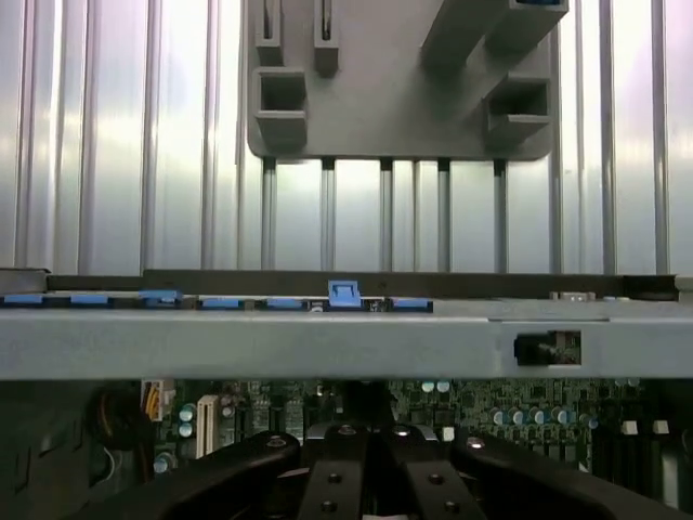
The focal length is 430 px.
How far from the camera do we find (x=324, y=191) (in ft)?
0.948

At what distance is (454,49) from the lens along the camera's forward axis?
275 millimetres

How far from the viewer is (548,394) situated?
27.0 centimetres

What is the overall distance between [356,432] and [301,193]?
0.202 meters

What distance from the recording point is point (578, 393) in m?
0.272

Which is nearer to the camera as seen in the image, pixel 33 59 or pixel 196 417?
pixel 196 417

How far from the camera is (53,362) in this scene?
0.110m

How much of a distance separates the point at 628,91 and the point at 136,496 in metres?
0.372

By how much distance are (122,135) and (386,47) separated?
0.187 m

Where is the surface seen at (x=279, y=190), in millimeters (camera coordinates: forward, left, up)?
(287, 44, 50)

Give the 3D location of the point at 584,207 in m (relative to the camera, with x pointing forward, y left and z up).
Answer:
(0.298, -0.168, 0.041)

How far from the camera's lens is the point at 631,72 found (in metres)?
0.305

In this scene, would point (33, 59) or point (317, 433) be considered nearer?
point (317, 433)

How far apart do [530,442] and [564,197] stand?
0.167 meters

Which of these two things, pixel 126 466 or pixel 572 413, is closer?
pixel 126 466

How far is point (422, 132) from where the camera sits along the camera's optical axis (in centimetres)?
29.0

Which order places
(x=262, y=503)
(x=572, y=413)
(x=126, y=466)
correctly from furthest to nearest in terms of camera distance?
(x=572, y=413) > (x=126, y=466) > (x=262, y=503)

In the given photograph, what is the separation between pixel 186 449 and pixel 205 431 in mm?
18

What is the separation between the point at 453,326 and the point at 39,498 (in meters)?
0.174

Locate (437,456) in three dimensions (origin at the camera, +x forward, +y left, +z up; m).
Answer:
(0.095, -0.021, -0.043)

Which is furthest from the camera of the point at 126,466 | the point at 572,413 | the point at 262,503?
the point at 572,413

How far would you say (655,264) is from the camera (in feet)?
0.980

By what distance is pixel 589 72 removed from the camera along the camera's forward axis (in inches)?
11.94
